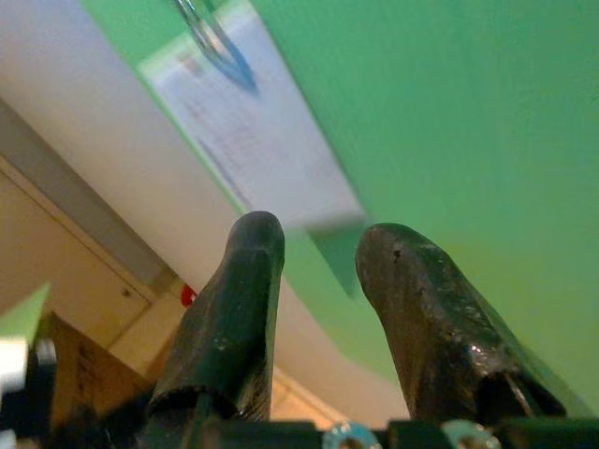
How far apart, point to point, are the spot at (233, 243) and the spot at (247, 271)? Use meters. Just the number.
0.014
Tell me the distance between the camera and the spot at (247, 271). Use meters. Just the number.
0.070
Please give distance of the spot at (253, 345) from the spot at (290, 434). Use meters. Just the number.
0.014
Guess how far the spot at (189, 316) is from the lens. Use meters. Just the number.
0.065
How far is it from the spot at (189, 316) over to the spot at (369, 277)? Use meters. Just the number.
0.046
